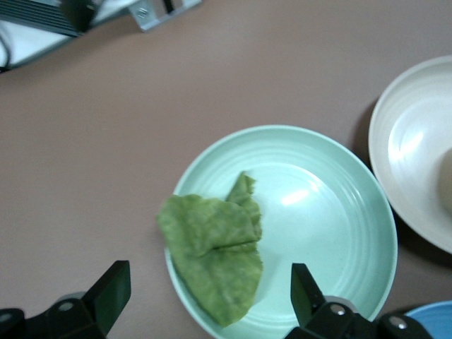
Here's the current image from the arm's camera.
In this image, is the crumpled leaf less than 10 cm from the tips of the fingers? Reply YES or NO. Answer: YES
